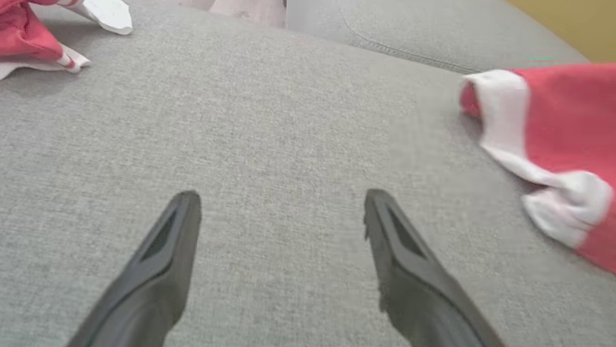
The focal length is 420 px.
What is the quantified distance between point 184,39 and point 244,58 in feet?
0.164

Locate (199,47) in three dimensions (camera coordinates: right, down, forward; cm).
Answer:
(-8.1, -9.4, 30.8)

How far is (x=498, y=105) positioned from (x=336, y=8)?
0.501 m

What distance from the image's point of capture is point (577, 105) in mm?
272

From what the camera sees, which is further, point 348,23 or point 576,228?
point 348,23

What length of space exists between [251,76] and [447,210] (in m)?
0.153

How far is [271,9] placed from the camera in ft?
5.525

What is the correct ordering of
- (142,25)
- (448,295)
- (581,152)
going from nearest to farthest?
1. (448,295)
2. (581,152)
3. (142,25)

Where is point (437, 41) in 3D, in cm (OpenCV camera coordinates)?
(19.1, -19.6, 63.6)

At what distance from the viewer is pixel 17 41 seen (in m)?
0.204

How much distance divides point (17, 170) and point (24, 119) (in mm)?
37

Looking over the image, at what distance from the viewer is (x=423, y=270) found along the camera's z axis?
0.270ft

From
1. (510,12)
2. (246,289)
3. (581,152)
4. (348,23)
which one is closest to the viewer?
(246,289)

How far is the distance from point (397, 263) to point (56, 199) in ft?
0.477

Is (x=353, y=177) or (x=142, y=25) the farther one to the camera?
(x=142, y=25)

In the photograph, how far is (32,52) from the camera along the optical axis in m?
0.207

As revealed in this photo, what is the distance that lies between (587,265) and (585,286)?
1.7 cm

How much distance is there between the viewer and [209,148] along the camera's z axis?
214 mm

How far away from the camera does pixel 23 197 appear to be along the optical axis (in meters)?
0.161

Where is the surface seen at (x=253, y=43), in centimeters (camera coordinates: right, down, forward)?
(-4.5, -10.7, 34.3)

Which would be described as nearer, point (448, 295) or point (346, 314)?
point (448, 295)

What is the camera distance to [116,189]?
6.98 inches

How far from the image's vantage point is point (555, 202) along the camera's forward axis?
23.7 cm
